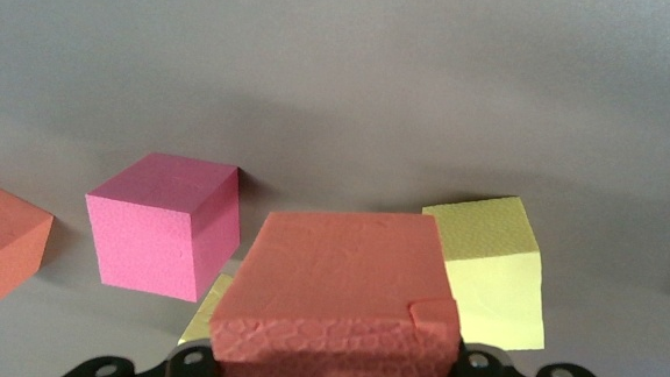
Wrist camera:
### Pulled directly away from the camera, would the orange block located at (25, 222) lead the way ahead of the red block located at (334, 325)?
yes

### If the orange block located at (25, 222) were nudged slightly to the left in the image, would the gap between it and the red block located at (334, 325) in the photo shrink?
no

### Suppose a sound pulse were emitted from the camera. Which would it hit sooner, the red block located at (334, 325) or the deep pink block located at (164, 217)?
the red block

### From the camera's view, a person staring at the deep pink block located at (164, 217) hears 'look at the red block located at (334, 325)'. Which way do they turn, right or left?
right

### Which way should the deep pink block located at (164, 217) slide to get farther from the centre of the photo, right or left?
left

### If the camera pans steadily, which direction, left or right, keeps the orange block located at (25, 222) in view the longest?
left

